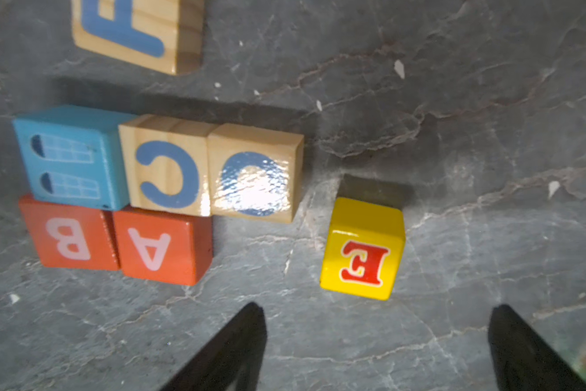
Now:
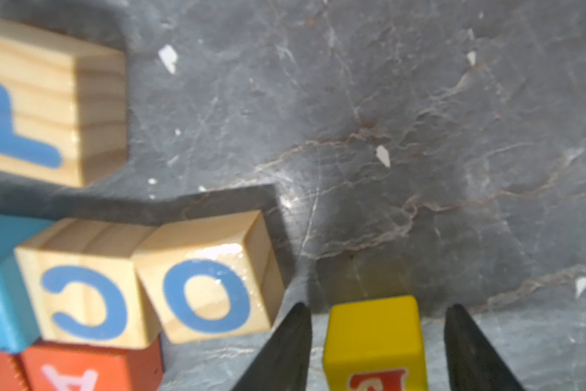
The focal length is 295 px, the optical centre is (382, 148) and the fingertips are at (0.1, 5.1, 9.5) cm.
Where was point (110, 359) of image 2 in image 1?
[181, 225]
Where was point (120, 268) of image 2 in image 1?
[197, 145]
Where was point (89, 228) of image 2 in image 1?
[169, 119]
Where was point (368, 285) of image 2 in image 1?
[382, 182]
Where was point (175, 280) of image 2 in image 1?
[234, 164]
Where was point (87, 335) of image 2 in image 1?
[166, 202]
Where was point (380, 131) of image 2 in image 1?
[398, 48]
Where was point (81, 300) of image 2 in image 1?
[164, 172]
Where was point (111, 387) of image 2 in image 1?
[179, 250]
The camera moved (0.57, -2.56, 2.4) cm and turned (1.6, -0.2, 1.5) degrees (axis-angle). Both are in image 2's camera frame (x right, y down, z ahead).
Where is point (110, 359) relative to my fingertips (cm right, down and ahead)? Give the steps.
In image 1: (181, 225)
Lens distortion: small
With the camera's turn undone = (181, 225) rotated by (-1.6, 0.2, -1.5) degrees = (183, 239)
Parallax in y = 239 - 359 = -120 px
Pixels from centre = 239 - 148 = 91 px
Depth = (focal length · move down - pixels from centre · move ahead) / parallax = (295 · (-2.56) - 91 · 2.4) / (-120) = (-755.2 - 218.4) / (-120) = -973.6 / (-120) = 8.1 cm
Right of the camera ≈ -7.5 cm
Down from the camera ≈ 5.4 cm
Offset = (right, down, depth) - fingertips = (-7.5, 5.4, 8.1) - (0.1, 5.1, 9.5) = (-7.6, 0.3, -1.4) cm
Would closing now pinch that exact spot? no
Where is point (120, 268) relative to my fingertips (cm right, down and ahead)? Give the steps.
In image 1: (197, 145)
Lens distortion: small
With the camera's turn undone = (197, 145) rotated by (-1.6, 0.2, -1.5) degrees = (198, 158)
Parallax in y = 158 - 268 = -110 px
Pixels from centre = 158 - 148 = 10 px
Depth = (focal length · move down - pixels from centre · move ahead) / parallax = (295 · (-2.56) - 10 · 2.4) / (-110) = (-755.2 - 24) / (-110) = -779.2 / (-110) = 7.1 cm
Right of the camera ≈ -6.3 cm
Down from the camera ≈ 2.7 cm
Offset = (right, down, depth) - fingertips = (-6.3, 2.7, 7.1) - (0.1, 5.1, 9.5) = (-6.4, -2.4, -2.4) cm
Would closing now pinch that exact spot? no
